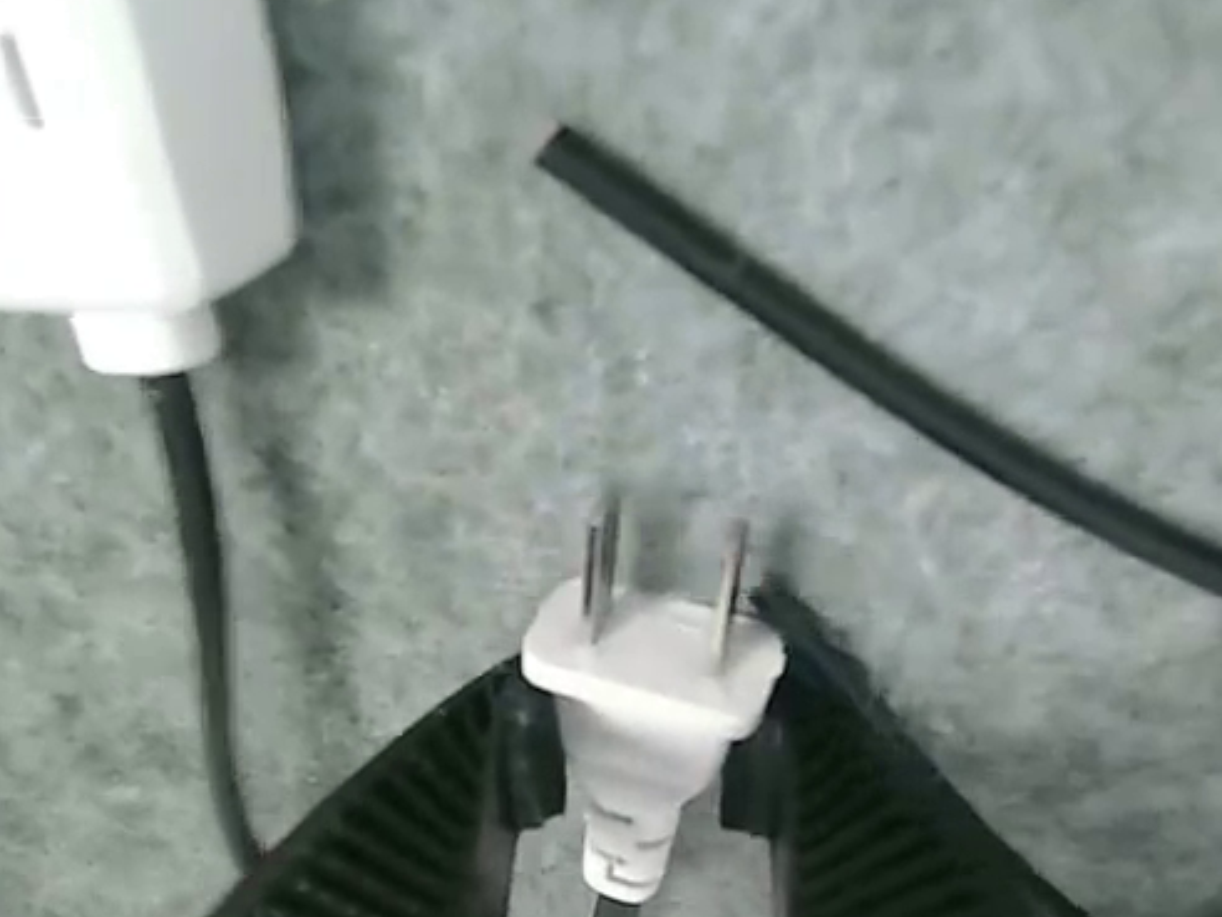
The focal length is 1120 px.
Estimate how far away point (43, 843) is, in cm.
15.8
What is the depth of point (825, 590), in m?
0.109
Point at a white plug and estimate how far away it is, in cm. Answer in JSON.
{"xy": [661, 679], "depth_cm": 10.6}
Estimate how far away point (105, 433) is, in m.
0.119
